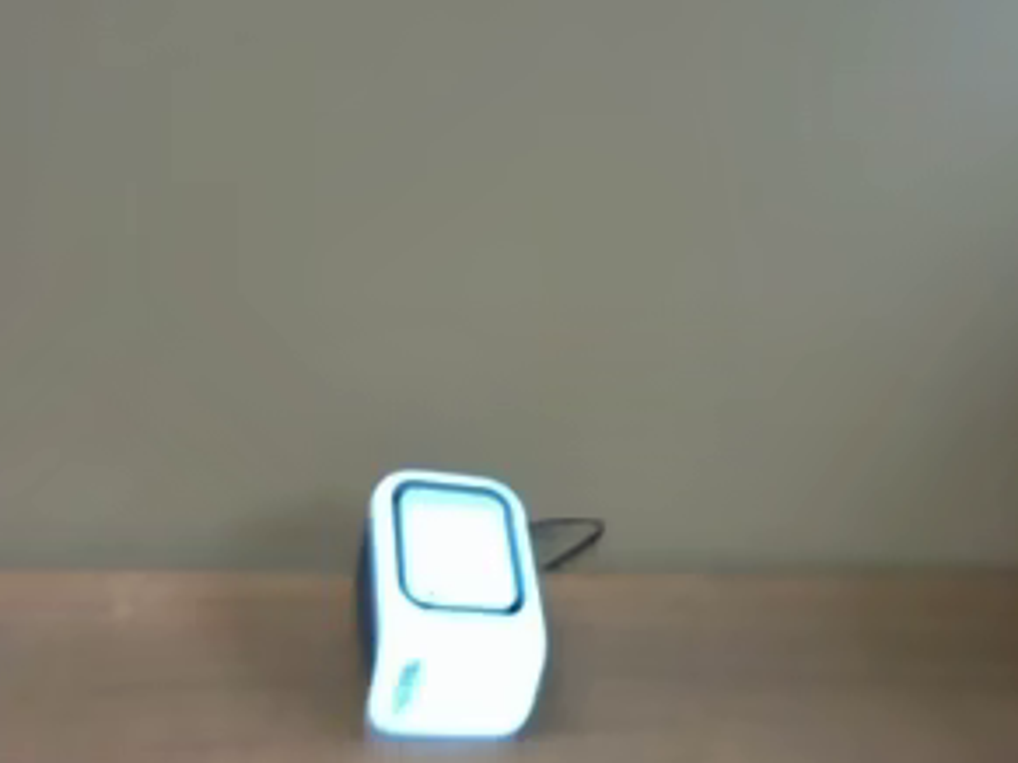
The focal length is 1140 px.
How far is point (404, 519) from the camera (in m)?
0.614
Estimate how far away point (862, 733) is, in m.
0.685
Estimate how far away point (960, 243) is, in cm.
76.5
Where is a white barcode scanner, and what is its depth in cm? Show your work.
Pixel: (449, 572)
Edge pixels: (453, 474), (453, 736)
Span in pixels = 736 - 474 = 262 px
Real span ≈ 13.8 cm
Depth = focal length · real span / span in pixels = 1140 · 13.8 / 262 = 60.0 cm
